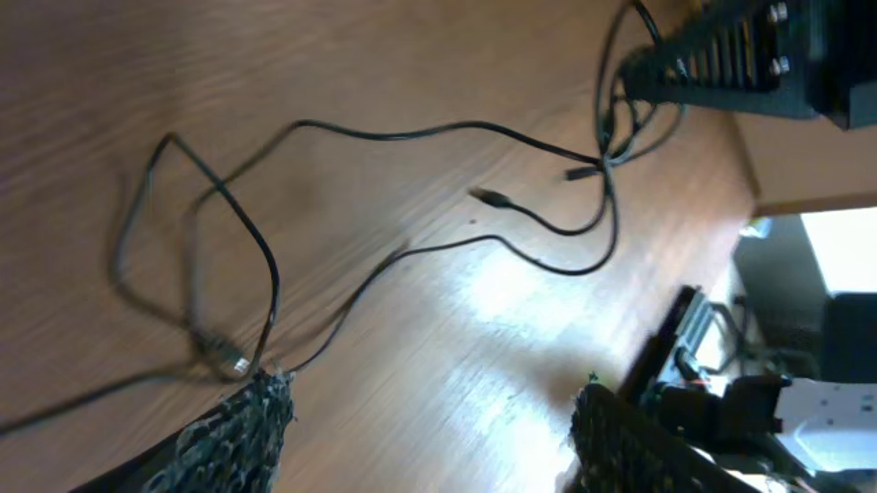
(1) What is the separation between the fingertips and the small plug at x=491, y=197? Report lengths in meters. Just the number.
Solution: 0.346
